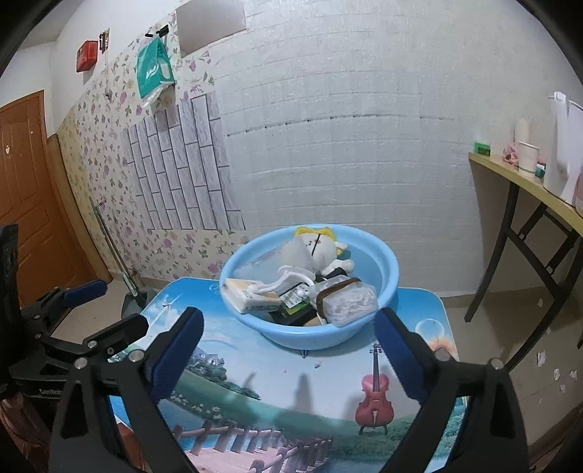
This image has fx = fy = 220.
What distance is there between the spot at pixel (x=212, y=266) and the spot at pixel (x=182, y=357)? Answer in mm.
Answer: 1103
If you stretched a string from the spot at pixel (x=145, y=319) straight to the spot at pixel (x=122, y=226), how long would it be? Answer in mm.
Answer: 1456
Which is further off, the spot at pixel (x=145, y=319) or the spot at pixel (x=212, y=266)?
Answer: spot at pixel (x=212, y=266)
